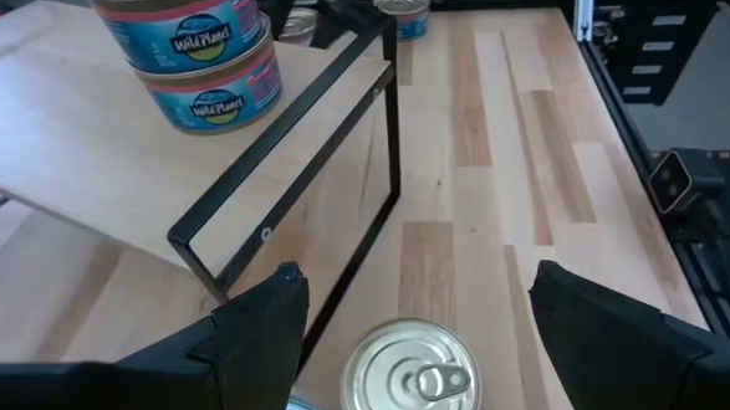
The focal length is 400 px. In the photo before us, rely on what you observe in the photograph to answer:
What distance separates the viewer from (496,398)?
0.271 metres

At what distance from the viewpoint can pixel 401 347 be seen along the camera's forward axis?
260 millimetres

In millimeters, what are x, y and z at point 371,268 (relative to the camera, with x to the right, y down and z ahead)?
(6, 56, 353)

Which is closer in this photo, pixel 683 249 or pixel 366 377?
pixel 366 377

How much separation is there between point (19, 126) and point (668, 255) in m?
0.505

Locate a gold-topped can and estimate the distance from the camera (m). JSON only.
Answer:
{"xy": [408, 383], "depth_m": 0.246}

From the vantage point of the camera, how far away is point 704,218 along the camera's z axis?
318 mm

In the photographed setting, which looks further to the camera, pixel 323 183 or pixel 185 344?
pixel 323 183

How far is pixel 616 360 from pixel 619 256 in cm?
31.5

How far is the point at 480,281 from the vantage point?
332 mm

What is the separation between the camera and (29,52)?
0.356 metres

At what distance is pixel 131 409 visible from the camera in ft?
0.142

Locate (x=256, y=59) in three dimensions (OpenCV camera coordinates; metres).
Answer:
(-0.062, -0.084, 0.236)

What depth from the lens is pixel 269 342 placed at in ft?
0.258

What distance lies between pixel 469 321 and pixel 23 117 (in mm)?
355

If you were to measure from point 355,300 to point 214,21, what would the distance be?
225mm

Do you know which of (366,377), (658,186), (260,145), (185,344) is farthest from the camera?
(658,186)

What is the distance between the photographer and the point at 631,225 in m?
0.352
